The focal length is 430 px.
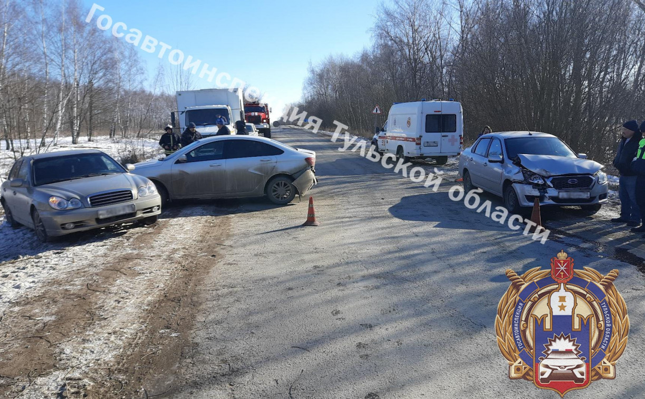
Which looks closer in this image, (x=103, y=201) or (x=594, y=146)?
(x=103, y=201)

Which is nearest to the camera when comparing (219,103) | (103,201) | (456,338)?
(456,338)

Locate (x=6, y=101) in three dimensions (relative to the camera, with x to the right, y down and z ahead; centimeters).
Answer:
(-1139, -352, 1539)

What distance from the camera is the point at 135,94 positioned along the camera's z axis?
154 feet

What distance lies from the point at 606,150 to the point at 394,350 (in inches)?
669

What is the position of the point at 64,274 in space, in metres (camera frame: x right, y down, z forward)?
(-3.51, 1.01, 5.82)

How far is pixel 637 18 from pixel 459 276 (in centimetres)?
2101

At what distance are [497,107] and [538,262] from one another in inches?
642

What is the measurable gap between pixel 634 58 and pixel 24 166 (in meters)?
22.2

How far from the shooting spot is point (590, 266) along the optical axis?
566 centimetres

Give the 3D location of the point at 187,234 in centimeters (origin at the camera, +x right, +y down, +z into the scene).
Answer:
(-245, 64, 775)

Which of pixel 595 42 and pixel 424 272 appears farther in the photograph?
pixel 595 42

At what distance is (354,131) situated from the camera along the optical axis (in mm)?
51594

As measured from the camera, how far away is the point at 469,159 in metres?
11.3

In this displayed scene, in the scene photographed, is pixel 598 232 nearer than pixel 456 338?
No

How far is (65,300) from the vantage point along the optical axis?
4.91m

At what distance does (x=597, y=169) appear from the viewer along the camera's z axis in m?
8.38

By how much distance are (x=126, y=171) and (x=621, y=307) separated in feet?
27.8

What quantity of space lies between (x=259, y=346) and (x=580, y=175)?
729 centimetres

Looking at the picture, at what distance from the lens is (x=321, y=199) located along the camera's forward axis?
1083 cm

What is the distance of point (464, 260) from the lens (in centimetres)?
597

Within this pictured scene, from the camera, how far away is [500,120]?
66.8 feet

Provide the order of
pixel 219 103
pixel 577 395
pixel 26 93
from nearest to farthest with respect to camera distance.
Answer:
pixel 577 395 < pixel 26 93 < pixel 219 103
